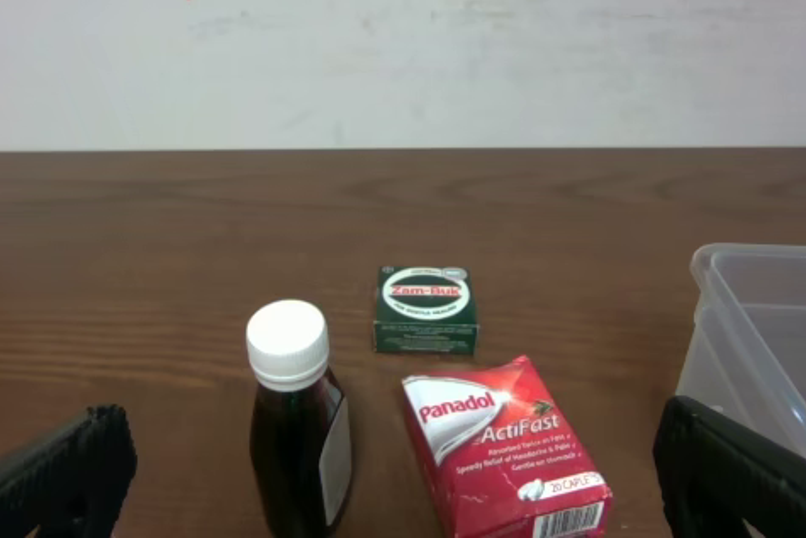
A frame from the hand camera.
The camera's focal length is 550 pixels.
**Question:** Find: distance between gripper tips and the container at x=801, y=367. Roughly is fine.
**Answer:** 296 mm

**Question:** what correction lines the end effector up with the red Panadol packet at x=518, y=486? horizontal and vertical
Roughly is fine.
**Answer:** Right by 58 mm, down by 122 mm

**Question:** how much further forward from the fingertips to the red Panadol packet at x=518, y=486
Roughly is fine.
**Answer:** 88 mm

